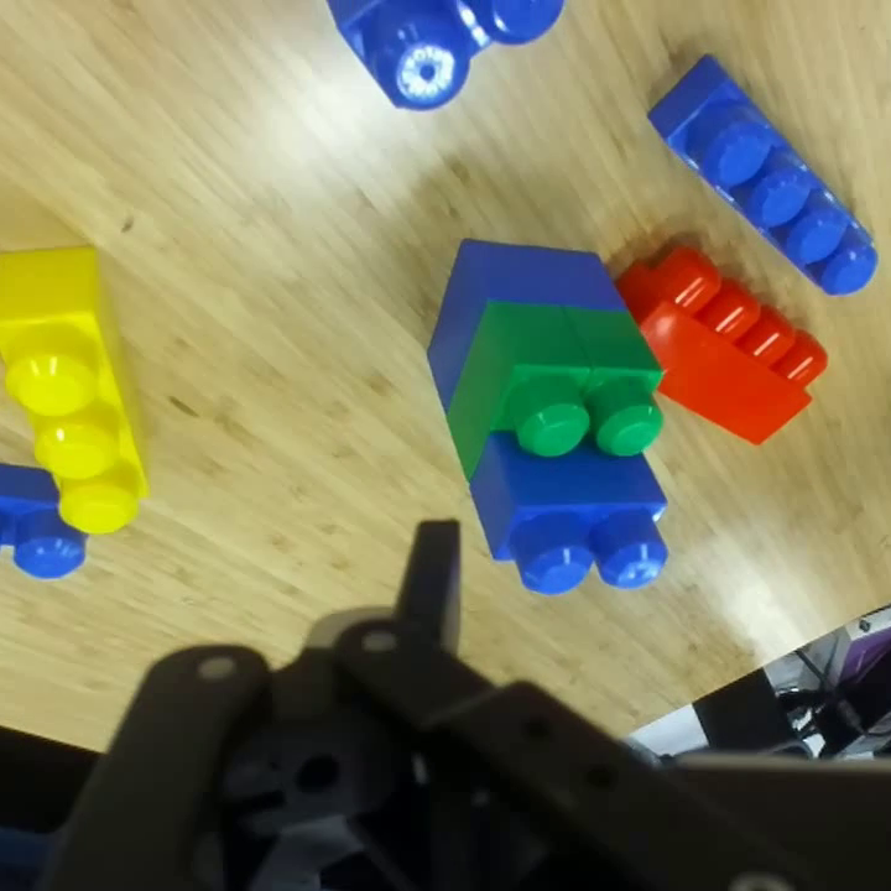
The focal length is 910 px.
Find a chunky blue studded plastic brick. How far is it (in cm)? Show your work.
Pixel: (574, 505)
Edge pixels: (476, 507), (658, 530)
Span in the image = sqrt((658 - 476)^2 + (530 - 507)^2) = 183 px
Real span ≈ 6.9 cm
Distance = focal length * real span / span in the image = 910 * 6.9 / 183 = 34.3 cm
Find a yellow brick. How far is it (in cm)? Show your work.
Pixel: (51, 323)
Edge pixels: (32, 251), (109, 531)
Span in the image = sqrt((109 - 32)^2 + (531 - 251)^2) = 290 px
Real span ≈ 10.3 cm
Distance = focal length * real span / span in the image = 910 * 10.3 / 290 = 32.3 cm
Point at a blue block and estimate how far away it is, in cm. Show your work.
Pixel: (717, 131)
Edge pixels: (738, 211), (799, 157)
Span in the image = sqrt((799 - 738)^2 + (211 - 157)^2) = 81 px
Real span ≈ 3.1 cm
Distance = focal length * real span / span in the image = 910 * 3.1 / 81 = 34.8 cm
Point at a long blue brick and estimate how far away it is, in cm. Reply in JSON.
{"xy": [503, 274], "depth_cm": 35.8}
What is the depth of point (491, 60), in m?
0.313
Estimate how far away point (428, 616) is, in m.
0.124
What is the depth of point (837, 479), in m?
0.587
